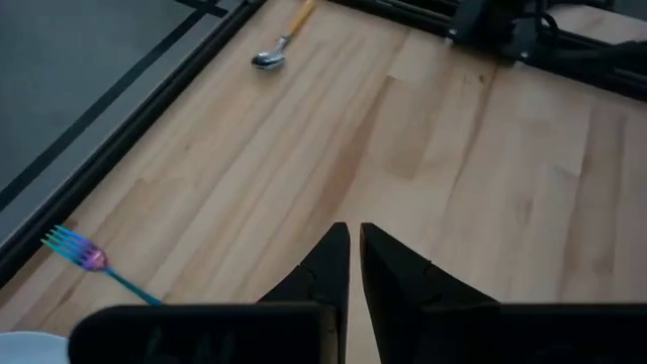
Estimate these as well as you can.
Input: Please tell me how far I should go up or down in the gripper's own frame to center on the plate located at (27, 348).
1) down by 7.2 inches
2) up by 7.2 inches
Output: 1
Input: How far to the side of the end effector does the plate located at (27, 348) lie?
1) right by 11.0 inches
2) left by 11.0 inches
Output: 2
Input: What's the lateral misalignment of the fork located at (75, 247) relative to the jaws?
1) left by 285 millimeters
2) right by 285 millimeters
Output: 1
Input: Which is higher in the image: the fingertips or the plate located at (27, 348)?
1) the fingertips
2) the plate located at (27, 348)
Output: 1
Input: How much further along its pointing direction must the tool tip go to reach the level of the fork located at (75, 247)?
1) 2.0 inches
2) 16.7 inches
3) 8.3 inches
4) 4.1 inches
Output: 3
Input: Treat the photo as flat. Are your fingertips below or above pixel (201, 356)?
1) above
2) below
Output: 1
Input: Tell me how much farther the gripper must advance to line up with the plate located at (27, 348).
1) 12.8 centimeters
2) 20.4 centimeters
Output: 1
